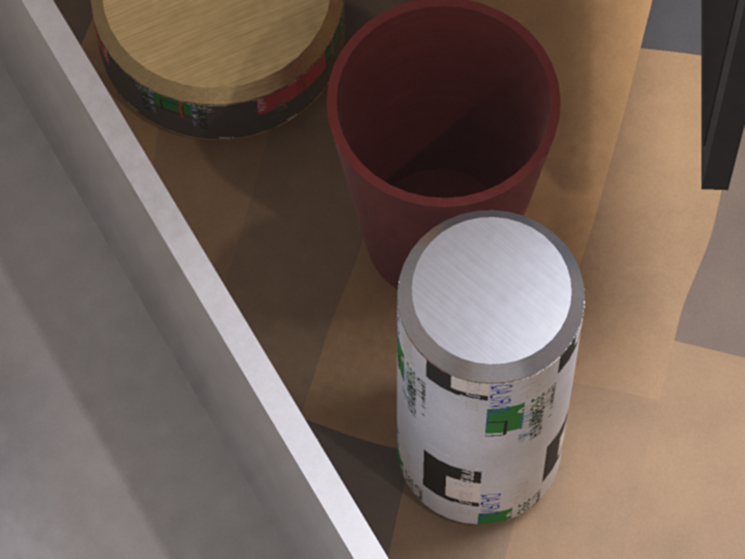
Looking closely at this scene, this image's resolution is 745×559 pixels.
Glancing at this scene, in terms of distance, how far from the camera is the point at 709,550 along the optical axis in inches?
36.12

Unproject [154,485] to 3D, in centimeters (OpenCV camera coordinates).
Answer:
(-7.0, 6.6, 92.4)

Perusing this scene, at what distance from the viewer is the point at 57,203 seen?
37.94 inches

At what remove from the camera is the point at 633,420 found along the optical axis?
0.935 metres

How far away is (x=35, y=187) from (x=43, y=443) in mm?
92

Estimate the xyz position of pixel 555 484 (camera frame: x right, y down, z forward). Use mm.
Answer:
(59, 66, 927)

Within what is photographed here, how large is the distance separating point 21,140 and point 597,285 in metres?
0.201

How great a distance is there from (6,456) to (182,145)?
0.125m

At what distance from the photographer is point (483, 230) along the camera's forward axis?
2.674ft

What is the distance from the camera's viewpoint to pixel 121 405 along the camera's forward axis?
935mm

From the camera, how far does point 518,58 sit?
35.04 inches

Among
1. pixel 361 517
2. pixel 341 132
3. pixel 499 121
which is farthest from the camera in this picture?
pixel 499 121

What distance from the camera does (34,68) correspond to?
0.910 metres

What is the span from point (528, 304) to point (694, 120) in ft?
0.635

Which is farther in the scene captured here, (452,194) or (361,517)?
(452,194)

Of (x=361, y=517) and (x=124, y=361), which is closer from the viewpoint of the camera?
(x=361, y=517)

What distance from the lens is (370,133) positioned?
3.032 ft

